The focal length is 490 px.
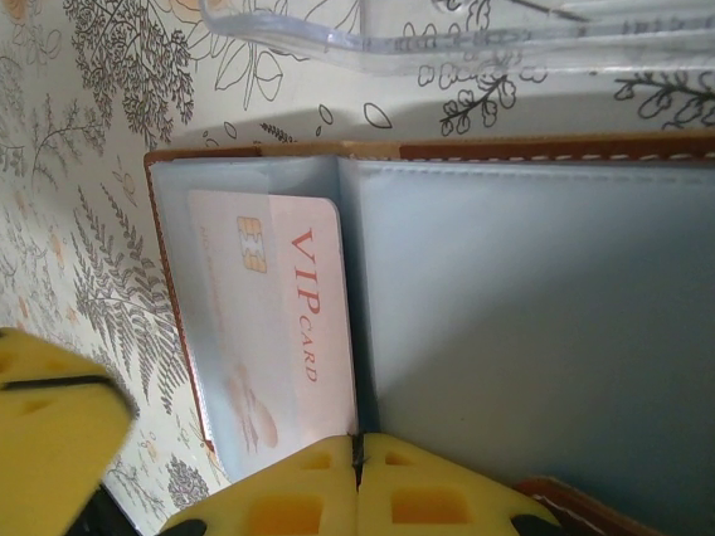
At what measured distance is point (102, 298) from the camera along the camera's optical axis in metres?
0.232

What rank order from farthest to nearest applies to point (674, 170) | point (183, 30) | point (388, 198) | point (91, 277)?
point (91, 277) → point (183, 30) → point (388, 198) → point (674, 170)

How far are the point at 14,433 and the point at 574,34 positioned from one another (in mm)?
117

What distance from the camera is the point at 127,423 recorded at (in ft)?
0.367

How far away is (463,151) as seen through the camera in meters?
0.075

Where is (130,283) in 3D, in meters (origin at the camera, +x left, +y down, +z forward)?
(0.093, 0.006, 0.199)

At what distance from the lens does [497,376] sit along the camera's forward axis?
0.078 metres

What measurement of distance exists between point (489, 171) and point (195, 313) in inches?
3.74

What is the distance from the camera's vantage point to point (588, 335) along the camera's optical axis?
67mm

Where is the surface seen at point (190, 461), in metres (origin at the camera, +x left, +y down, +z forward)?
(0.071, 0.083, 0.208)

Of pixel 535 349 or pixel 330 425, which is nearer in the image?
pixel 535 349

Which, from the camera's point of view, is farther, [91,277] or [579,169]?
[91,277]

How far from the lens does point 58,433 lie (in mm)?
99

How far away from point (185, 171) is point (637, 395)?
10.4cm

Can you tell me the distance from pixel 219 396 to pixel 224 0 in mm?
102

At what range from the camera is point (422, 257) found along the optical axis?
0.082 meters

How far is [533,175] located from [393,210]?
0.025 m

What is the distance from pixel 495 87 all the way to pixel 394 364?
0.050 m

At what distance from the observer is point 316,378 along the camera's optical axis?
9.8 cm

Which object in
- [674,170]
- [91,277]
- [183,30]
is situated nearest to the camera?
[674,170]

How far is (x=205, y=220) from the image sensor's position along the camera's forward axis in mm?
116

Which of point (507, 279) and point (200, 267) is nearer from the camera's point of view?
point (507, 279)

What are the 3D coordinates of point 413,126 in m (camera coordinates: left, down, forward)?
(-0.009, -0.024, 0.083)
